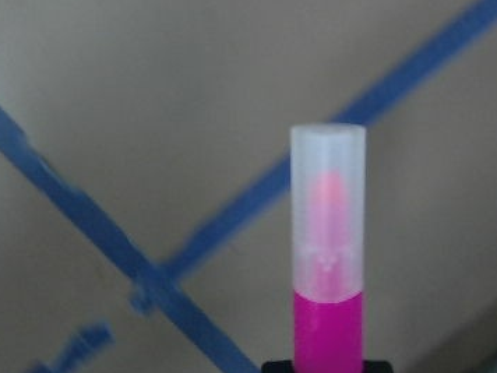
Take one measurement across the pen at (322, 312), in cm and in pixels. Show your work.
Real span ≈ 1.5 cm
Endpoints: (293, 312), (360, 312)
Apparent span = 360 − 293 = 67 px
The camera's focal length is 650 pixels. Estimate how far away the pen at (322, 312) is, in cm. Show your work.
Distance from the camera = focal length × real span / apparent span = 650 × 1.5 / 67 = 14.6 cm
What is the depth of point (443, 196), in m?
0.218
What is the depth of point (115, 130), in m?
0.204
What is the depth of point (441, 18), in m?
0.204
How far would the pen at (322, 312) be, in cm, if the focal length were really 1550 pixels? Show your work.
Distance from the camera = focal length × real span / apparent span = 1550 × 1.5 / 67 = 34.7 cm
